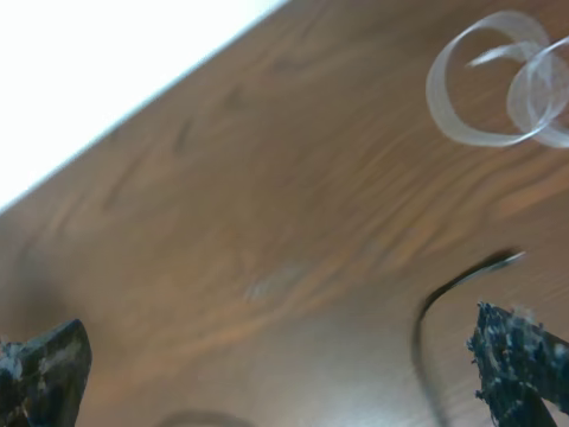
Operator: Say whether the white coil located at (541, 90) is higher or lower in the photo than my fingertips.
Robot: Higher
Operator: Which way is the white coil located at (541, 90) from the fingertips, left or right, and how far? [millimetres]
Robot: right 258
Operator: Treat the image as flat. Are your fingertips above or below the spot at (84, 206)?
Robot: Below
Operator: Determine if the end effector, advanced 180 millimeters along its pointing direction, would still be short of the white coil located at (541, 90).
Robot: Yes
